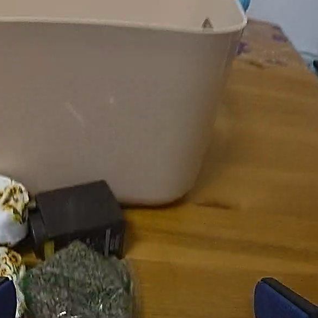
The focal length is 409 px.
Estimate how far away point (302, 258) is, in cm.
23.6
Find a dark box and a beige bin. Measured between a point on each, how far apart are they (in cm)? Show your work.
Dark box: pixel (83, 220), depth ≈ 19.8 cm
Beige bin: pixel (12, 78), depth ≈ 17.6 cm
Gap across the image ≈ 7.3 cm
Depth gap = 19.8 - 17.6 = 2.2 cm
Total distance = sqrt(gap across the image^2 + depth gap^2) = sqrt(7.3^2 + 2.2^2) = 7.6 cm
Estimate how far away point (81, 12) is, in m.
0.34
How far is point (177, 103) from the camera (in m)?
0.19
